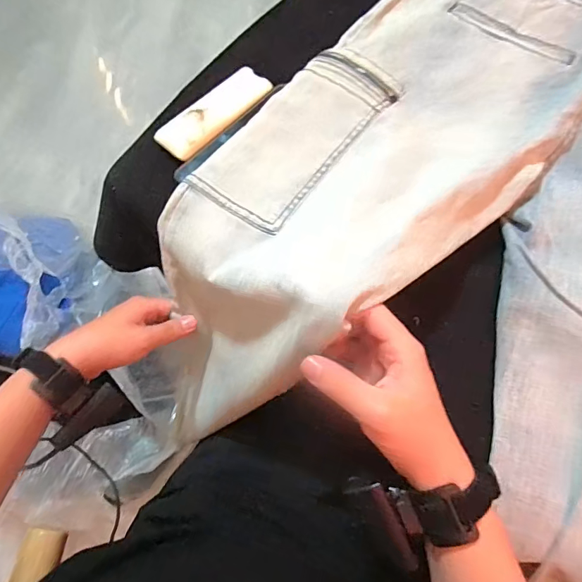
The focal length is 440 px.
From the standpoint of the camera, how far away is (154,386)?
2.108 feet

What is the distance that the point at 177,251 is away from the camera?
412 mm

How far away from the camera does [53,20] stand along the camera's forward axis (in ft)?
6.038

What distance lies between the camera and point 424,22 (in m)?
0.505

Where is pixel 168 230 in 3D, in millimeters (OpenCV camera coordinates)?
(-117, -59, 415)

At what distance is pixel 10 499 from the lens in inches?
23.36

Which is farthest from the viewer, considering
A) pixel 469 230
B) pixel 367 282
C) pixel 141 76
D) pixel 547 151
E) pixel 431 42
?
pixel 141 76

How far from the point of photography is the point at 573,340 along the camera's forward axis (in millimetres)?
347

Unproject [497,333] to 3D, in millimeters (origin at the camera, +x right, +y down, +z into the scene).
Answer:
(177, 36, 377)

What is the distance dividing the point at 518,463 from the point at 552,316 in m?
0.120

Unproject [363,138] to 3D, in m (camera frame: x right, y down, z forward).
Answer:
(0.072, -0.152, 0.435)

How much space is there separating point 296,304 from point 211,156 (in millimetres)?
196

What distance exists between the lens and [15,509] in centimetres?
59.3

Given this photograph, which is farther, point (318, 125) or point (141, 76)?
point (141, 76)

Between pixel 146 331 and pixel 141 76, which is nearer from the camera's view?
pixel 146 331

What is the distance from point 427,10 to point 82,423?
1.935ft

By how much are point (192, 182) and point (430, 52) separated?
1.020 ft

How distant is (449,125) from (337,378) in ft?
1.005

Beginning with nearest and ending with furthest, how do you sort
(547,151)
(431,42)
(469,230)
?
1. (469,230)
2. (547,151)
3. (431,42)

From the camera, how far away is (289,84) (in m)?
0.458

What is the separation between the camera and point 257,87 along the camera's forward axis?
0.463m

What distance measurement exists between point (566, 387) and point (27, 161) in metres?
1.532

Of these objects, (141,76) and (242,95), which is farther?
(141,76)
